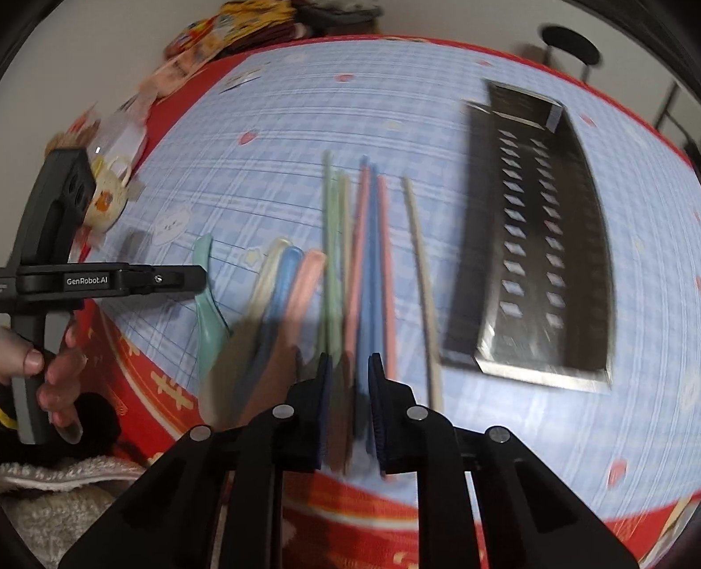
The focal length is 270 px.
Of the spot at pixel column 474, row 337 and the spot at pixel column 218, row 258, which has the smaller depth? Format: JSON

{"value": "spot at pixel column 474, row 337"}

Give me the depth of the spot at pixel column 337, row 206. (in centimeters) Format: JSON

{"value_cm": 21.6}

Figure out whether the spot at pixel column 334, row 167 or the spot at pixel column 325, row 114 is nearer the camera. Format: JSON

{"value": "spot at pixel column 334, row 167"}

